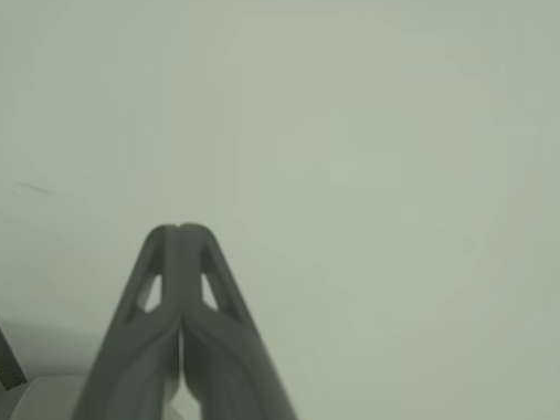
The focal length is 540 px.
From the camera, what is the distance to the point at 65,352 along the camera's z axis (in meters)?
0.780

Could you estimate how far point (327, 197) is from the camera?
2.024ft

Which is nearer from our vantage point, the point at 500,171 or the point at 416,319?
the point at 500,171

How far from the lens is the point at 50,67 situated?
0.510 metres

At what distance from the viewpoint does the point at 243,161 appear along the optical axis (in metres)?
0.587

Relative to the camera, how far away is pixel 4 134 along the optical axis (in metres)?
0.553

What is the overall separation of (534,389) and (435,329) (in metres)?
0.177

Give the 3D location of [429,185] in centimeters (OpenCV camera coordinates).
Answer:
(15.4, -2.7, 60.0)

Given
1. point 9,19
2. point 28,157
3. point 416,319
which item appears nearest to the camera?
point 9,19

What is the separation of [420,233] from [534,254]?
125 mm

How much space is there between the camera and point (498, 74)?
0.523 metres

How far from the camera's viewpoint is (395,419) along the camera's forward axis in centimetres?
84.6

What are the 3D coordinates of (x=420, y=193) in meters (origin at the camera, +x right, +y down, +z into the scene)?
(0.147, -0.018, 0.606)

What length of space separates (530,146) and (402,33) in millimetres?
175

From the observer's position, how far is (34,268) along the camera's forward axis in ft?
2.224

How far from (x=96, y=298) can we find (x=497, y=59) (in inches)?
21.66

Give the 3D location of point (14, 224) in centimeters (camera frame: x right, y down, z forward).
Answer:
(-32.8, 2.1, 63.3)

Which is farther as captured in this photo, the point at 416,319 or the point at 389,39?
the point at 416,319

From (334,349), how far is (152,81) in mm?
442

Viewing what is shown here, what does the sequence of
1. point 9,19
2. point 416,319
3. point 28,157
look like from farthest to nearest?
1. point 416,319
2. point 28,157
3. point 9,19

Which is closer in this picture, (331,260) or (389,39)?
(389,39)

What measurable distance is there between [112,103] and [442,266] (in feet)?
1.367

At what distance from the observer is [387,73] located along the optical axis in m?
0.527
